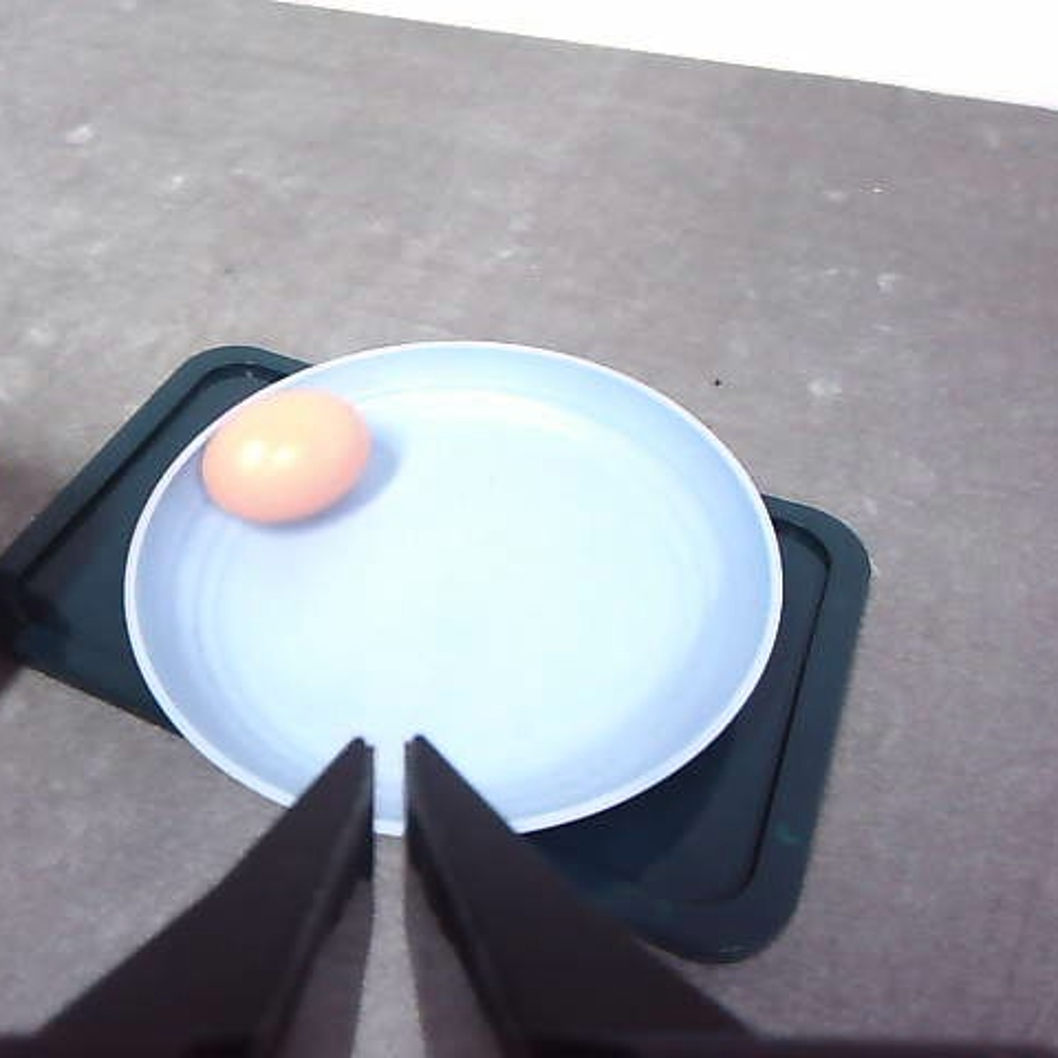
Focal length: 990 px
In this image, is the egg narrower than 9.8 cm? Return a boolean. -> True
